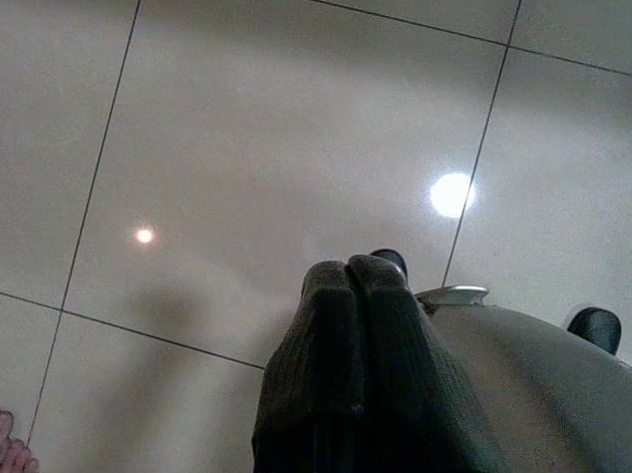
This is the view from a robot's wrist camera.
Find the depth of the point at [206, 70].
[A] 616 millimetres
[B] 137 millimetres
[C] 227 millimetres
[D] 374 millimetres
A
depth from camera for the point at [327, 203]
[A] 425 millimetres
[B] 296 millimetres
[C] 206 millimetres
[D] 611 millimetres
D
What distance separates the point at [240, 185] from the camera?
[A] 617 millimetres
[B] 1112 millimetres
[C] 190 millimetres
[D] 342 millimetres
A
Measure how far the point at [206, 70] and the point at [327, 203] are from each other.
[A] 272 millimetres
[B] 435 millimetres
[C] 170 millimetres
A
How far is the point at [20, 365] from me, looking through this camera?
[A] 661 millimetres
[B] 414 millimetres
[C] 163 millimetres
[D] 259 millimetres
A
